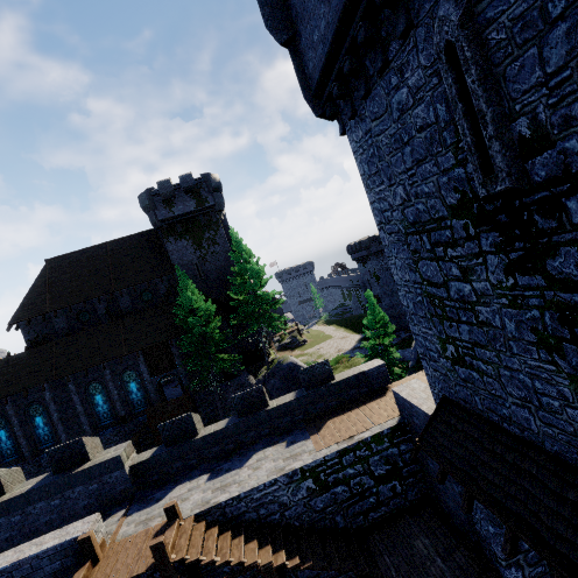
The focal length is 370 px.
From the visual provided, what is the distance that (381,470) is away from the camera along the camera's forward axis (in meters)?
12.5

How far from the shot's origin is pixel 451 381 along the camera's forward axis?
336 inches

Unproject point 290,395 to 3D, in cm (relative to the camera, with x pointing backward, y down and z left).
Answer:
(-1626, 461, -14)

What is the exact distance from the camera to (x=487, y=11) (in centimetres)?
427

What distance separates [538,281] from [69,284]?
41.8 m

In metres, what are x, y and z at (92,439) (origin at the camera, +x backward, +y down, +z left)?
(-15.77, 6.05, 7.79)

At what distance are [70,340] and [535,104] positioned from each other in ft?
131

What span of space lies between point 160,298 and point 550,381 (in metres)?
37.3

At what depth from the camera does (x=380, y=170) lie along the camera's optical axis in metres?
8.46

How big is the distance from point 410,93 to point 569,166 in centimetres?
333

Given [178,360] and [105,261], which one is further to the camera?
[105,261]

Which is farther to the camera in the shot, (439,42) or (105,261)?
(105,261)

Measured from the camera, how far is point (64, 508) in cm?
1443

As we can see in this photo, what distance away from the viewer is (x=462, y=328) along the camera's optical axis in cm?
727

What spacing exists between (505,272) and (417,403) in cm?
688

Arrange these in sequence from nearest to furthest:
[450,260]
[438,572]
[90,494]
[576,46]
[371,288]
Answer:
[576,46] < [450,260] < [438,572] < [90,494] < [371,288]

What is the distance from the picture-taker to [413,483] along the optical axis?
1264cm

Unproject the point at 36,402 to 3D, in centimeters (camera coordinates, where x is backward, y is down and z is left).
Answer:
(-3462, 989, 2181)

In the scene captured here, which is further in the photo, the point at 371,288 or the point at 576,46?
the point at 371,288

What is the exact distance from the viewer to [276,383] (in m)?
34.2

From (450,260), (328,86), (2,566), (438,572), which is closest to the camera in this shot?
(450,260)

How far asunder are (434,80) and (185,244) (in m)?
35.7

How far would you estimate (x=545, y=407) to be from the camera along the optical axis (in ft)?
18.4
